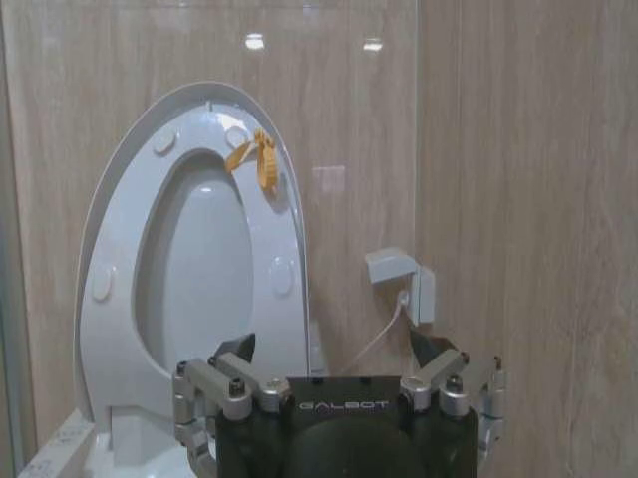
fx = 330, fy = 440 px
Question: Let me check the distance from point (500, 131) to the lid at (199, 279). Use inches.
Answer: about 21.6 inches

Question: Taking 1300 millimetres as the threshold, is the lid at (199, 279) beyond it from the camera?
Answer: no

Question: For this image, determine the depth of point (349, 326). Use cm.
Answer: about 91.1 centimetres

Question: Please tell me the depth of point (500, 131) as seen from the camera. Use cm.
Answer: about 50.0 centimetres

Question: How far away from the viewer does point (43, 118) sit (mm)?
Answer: about 843 millimetres

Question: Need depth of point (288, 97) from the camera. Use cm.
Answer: about 85.8 centimetres

